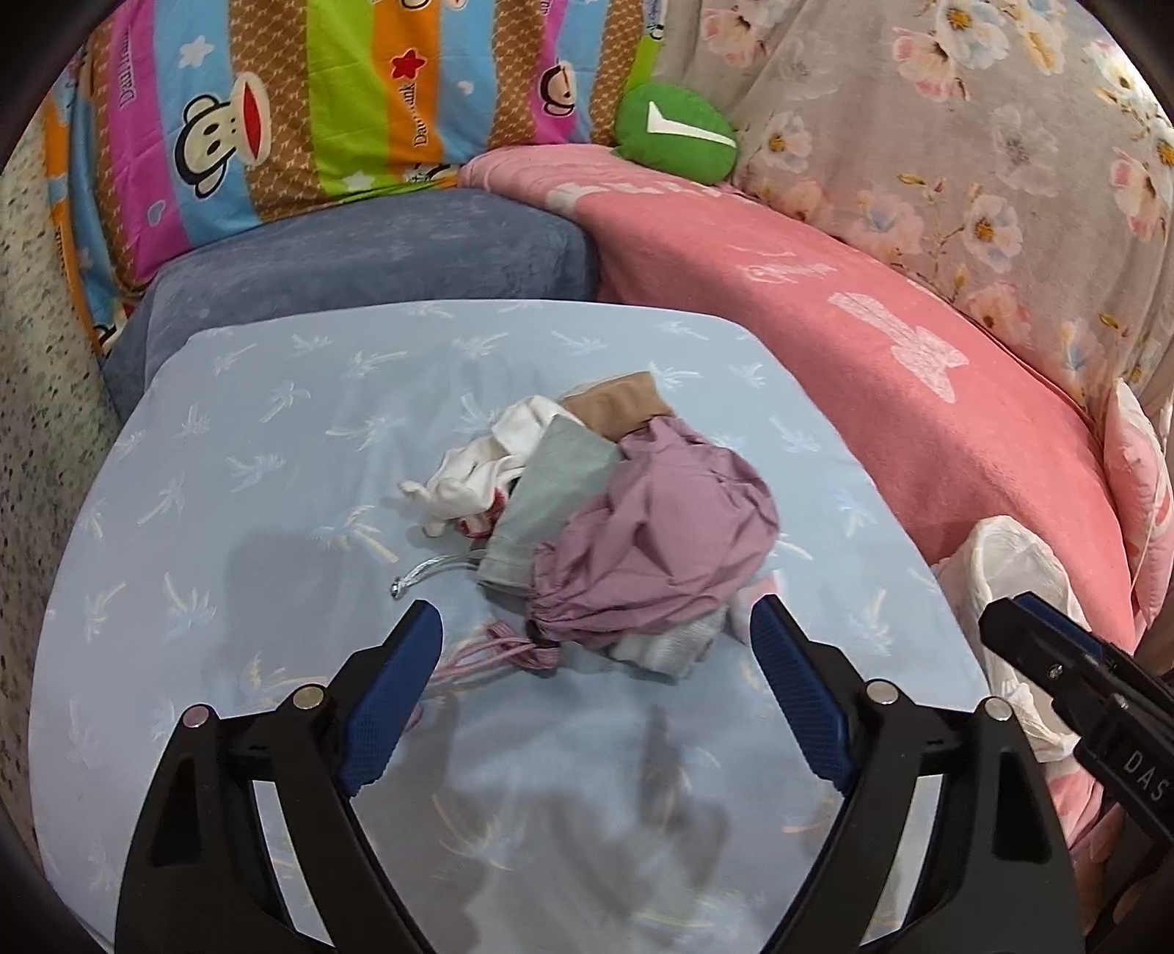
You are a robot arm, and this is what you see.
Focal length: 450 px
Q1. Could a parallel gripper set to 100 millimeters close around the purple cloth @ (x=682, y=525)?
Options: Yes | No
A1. Yes

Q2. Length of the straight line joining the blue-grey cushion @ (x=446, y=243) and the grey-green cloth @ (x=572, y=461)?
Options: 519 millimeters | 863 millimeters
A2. 519 millimeters

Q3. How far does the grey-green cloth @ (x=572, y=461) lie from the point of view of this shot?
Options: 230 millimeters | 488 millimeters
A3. 230 millimeters

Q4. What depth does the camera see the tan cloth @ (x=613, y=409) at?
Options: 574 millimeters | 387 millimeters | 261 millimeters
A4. 261 millimeters

